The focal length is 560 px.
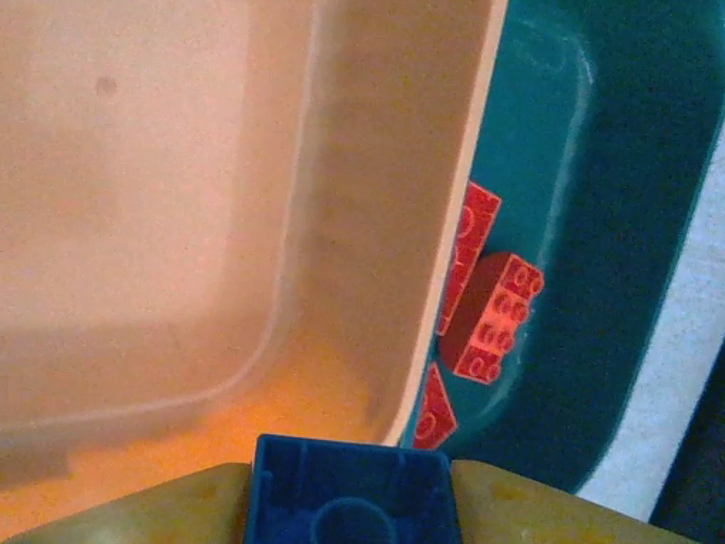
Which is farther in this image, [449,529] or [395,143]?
[395,143]

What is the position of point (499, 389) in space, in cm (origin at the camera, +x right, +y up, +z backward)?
(7.9, -6.9, -32.4)

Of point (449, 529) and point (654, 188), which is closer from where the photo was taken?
point (449, 529)

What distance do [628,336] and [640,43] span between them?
0.14 m

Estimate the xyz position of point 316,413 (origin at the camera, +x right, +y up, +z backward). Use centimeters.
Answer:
(-1.6, -4.9, -19.1)

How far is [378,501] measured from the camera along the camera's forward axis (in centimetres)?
8.6

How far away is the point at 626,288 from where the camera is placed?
28.8cm

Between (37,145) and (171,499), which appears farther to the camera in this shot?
(37,145)

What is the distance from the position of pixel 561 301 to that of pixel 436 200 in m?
0.18

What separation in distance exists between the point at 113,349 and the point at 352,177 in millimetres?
96

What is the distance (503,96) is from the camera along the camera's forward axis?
24.8cm

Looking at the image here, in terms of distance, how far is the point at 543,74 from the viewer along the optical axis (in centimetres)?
26.0

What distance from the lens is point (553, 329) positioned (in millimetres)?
317

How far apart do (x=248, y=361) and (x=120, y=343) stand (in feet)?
0.16

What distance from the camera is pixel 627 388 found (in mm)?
287

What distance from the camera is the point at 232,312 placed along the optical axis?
198mm

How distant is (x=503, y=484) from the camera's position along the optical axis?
0.08 meters
